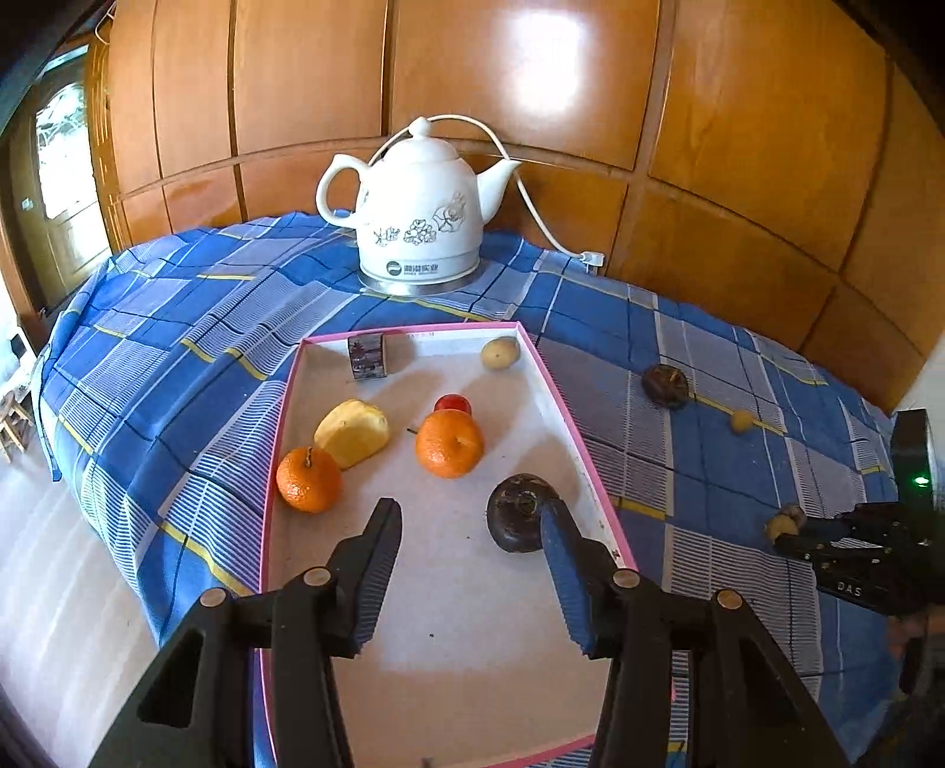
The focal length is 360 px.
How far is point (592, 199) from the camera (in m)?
0.431
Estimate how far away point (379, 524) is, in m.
0.098
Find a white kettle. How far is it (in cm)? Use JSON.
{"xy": [416, 207], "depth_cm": 32.1}
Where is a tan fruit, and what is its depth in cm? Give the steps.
Pixel: (499, 352)
Opposite edges: (480, 360), (519, 347)
Span in pixels = sqrt((519 - 480)^2 + (360 - 347)^2) = 41 px
Physical span ≈ 3.4 cm
Depth = focal length * physical span / span in pixels = 360 * 3.4 / 41 = 29.9 cm
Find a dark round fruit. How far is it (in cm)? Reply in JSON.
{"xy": [517, 514], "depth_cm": 18.8}
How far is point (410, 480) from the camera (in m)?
0.226
